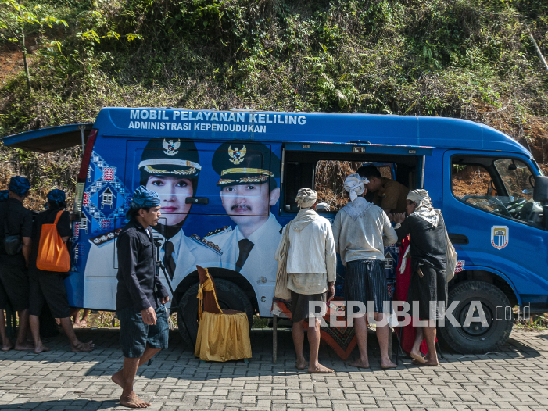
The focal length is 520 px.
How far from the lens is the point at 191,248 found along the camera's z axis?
6.05 metres

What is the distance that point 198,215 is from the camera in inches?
238

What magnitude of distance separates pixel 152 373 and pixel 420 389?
277 centimetres

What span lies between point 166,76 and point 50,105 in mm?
2624

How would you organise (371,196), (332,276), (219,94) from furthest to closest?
(219,94), (371,196), (332,276)

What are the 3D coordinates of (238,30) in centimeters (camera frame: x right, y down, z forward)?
(-83, -412, 1230)

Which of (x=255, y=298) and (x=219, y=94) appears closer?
(x=255, y=298)

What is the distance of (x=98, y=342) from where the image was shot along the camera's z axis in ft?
22.2

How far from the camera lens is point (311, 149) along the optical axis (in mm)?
6136

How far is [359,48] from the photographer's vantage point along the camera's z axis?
42.7 feet

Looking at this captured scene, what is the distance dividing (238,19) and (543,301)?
29.6ft

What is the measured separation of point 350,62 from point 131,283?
31.5 ft

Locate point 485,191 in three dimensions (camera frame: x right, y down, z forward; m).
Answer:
(2.62, -0.17, 6.52)

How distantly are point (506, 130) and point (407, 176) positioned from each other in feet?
18.3

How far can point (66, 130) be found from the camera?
6.33 metres

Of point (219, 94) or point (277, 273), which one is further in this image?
point (219, 94)

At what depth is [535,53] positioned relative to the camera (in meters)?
13.8

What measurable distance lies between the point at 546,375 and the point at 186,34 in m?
10.4

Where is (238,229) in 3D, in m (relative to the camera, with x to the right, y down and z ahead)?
(-0.42, 0.28, 6.05)

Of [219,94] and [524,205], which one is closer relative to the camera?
[524,205]

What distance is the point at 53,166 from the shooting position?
1039 centimetres

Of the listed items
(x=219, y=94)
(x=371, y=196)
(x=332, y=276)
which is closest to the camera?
(x=332, y=276)

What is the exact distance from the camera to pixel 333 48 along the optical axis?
42.1 ft
